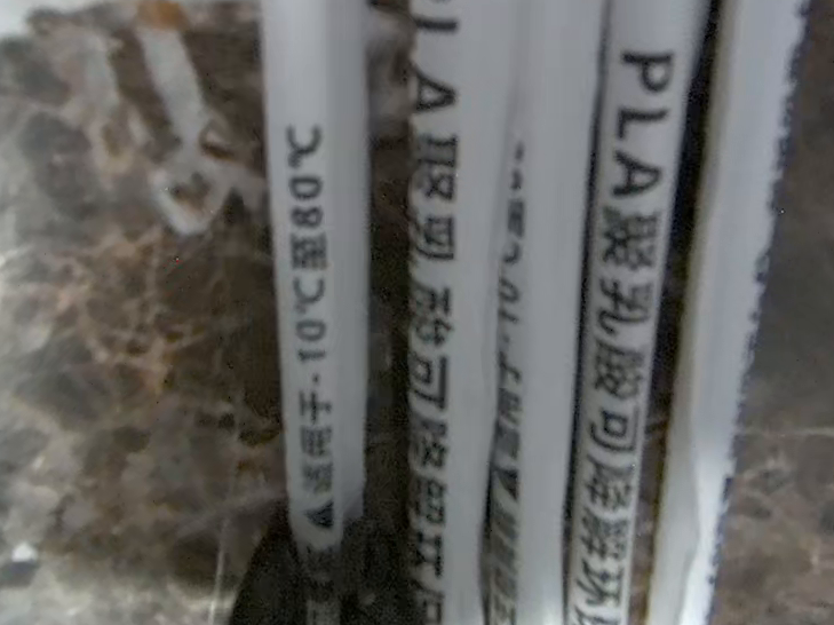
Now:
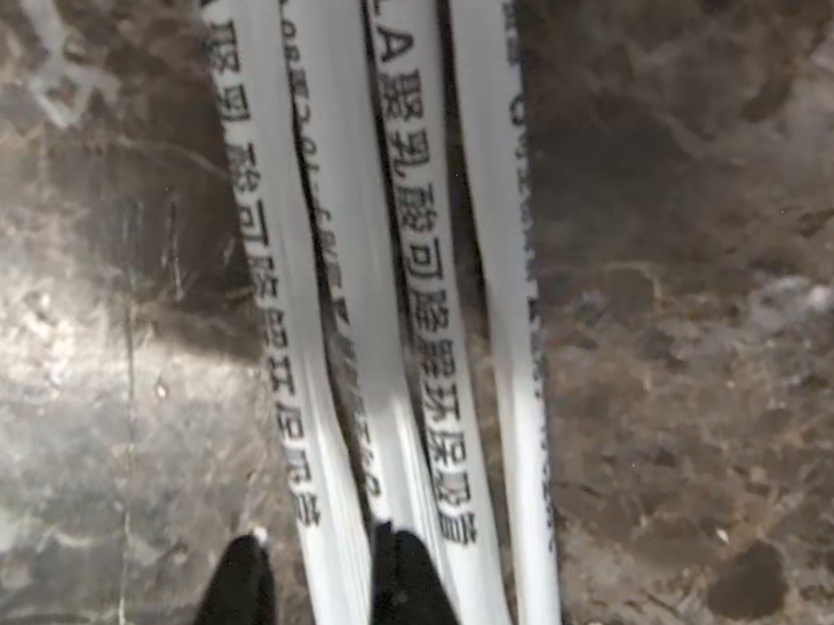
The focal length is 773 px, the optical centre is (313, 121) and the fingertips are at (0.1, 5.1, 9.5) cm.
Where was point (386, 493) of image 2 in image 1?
out of view
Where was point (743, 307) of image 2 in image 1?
out of view
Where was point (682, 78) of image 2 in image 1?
out of view
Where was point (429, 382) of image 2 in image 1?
[591, 563]
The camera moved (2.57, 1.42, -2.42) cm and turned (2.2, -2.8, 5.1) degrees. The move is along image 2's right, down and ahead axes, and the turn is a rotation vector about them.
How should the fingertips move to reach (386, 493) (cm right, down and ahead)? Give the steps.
Match in image 1: out of view, so can't triangulate
Estimated depth ≈ 12.4 cm
Right of the camera ≈ 1.2 cm
Down from the camera ≈ 5.6 cm
Offset = (right, down, depth) - fingertips = (1.2, 5.6, 12.4) - (0.1, 5.1, 9.5) = (1.1, 0.5, 2.9) cm
Is that point where the fingertips would close? no
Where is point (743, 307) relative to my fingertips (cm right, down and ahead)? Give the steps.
Match in image 1: out of view, so can't triangulate
Estimated depth ≈ 12.3 cm
Right of the camera ≈ 6.9 cm
Down from the camera ≈ 2.8 cm
Offset = (right, down, depth) - fingertips = (6.9, 2.8, 12.3) - (0.1, 5.1, 9.5) = (6.8, -2.3, 2.8) cm
Is that point where the fingertips would close? no
